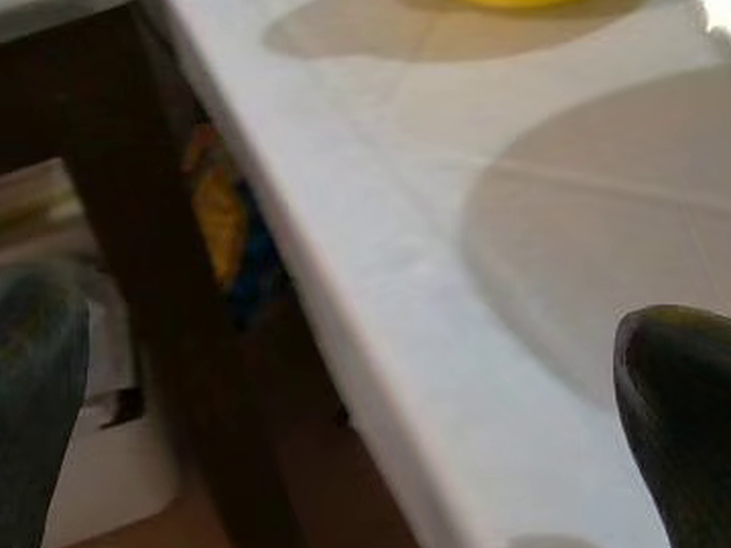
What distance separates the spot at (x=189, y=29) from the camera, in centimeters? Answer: The spot at (x=189, y=29) sits about 31 cm away.
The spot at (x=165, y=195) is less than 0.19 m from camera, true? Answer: no
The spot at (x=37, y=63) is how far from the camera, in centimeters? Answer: Roughly 38 cm.
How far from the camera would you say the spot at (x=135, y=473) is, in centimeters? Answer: The spot at (x=135, y=473) sits about 89 cm away.
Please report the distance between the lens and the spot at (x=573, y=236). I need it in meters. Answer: Roughly 0.18 m.
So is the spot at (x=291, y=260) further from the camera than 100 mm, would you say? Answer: yes
